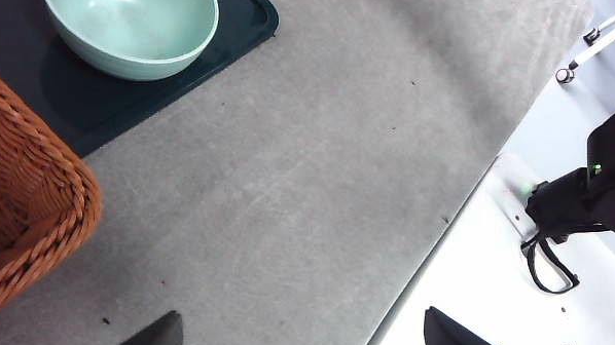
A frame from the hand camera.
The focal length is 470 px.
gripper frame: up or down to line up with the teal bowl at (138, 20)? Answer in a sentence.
Move the gripper up.
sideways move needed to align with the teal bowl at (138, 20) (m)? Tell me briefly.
Estimate: 0.139 m to the left.
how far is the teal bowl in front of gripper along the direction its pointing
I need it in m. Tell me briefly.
About 0.313 m along the axis.
